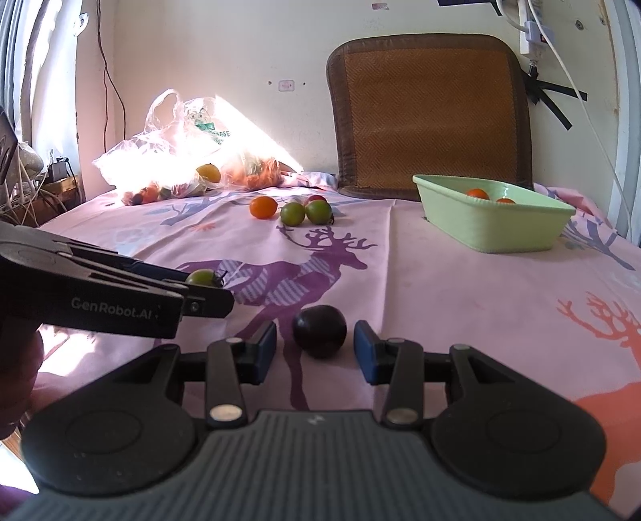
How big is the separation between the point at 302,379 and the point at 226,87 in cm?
65.7

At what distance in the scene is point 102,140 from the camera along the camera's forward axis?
2.202 feet

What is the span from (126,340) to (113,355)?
1.6cm

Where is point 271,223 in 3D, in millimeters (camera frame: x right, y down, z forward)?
(-51, -41, 350)

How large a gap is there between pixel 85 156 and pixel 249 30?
562 mm

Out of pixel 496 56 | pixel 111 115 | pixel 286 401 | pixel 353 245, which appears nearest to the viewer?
pixel 286 401

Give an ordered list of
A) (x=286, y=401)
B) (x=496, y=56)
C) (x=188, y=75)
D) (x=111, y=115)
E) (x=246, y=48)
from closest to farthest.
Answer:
(x=286, y=401), (x=496, y=56), (x=246, y=48), (x=188, y=75), (x=111, y=115)

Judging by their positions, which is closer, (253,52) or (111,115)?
(253,52)

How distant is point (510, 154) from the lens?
0.447 m

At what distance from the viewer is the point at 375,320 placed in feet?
0.573

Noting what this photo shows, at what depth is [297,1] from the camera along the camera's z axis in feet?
1.487

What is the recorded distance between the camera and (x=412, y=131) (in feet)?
1.630

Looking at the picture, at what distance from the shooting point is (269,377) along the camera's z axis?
13.9 centimetres

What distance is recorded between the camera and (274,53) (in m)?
0.519

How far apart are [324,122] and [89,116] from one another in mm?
674

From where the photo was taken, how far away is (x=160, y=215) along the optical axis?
0.405 metres

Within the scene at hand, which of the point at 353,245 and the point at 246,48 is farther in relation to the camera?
the point at 246,48

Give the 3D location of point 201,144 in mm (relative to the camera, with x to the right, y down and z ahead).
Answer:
(-236, -238, 565)

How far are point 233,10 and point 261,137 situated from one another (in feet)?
1.085

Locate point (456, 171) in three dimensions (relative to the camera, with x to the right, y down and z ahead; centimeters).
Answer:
(26.6, -16.1, 49.5)

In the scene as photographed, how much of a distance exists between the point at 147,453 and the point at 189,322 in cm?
14.8

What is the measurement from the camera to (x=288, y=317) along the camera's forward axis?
0.183 meters

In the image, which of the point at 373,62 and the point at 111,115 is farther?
the point at 111,115
